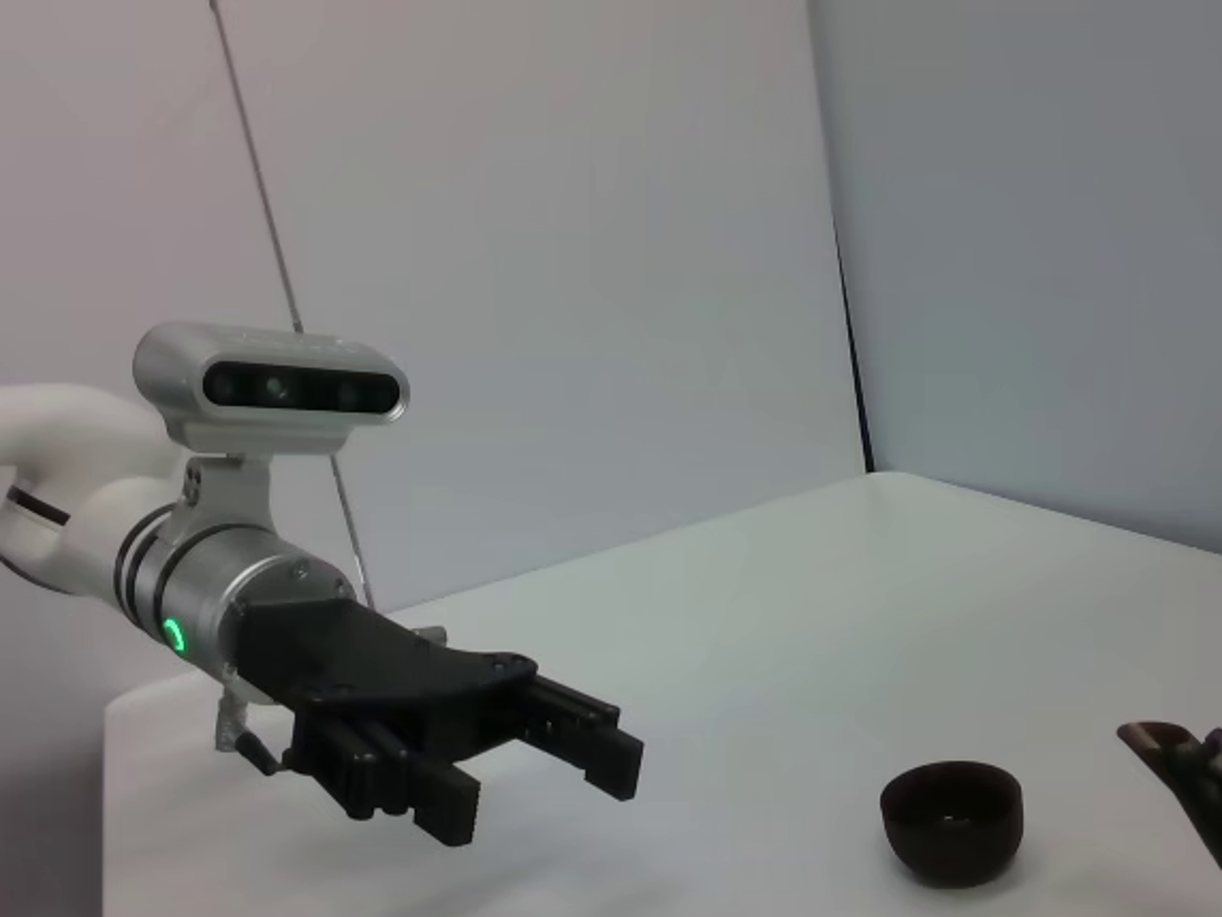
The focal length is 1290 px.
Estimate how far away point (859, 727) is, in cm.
60.2
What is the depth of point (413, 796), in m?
0.39
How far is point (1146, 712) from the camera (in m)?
0.57
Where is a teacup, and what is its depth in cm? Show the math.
Position in the image: (956, 821)
Opposite edges: (885, 825), (1022, 825)
Span in pixels = 1022 − 885 = 137 px
Actual span ≈ 4.8 cm
Distance from the camera = focal length × actual span ÷ span in pixels = 1290 × 4.8 ÷ 137 = 45.2 cm
